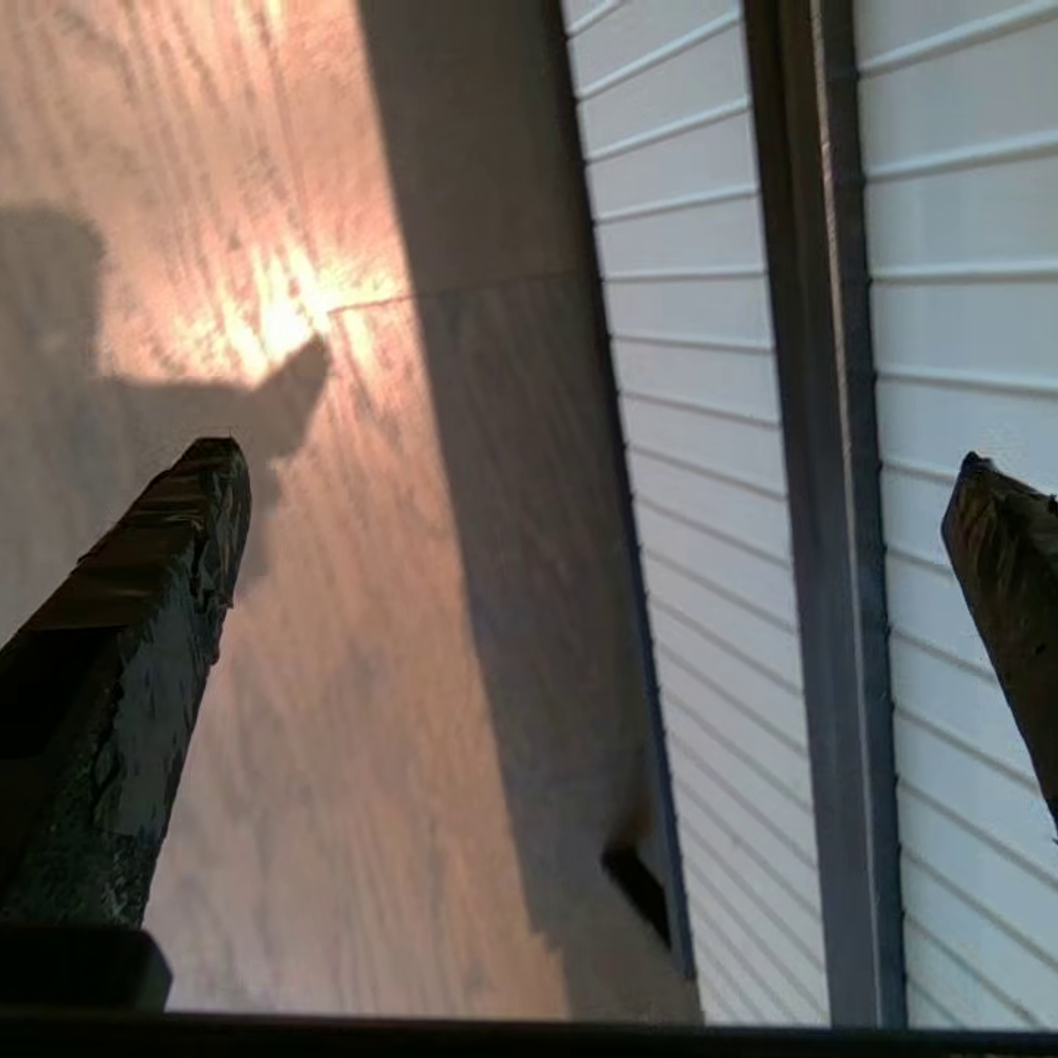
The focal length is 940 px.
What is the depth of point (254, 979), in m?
0.496
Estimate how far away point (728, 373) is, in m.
0.270
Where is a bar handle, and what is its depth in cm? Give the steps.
Pixel: (822, 485)
Edges: (790, 515), (880, 509)
Span in the image = sqrt((880 - 790)^2 + (515 - 509)^2) = 90 px
Physical span ≈ 2.2 cm
Depth = focal length * physical span / span in the image = 940 * 2.2 / 90 = 23.0 cm
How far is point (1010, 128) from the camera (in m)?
0.164
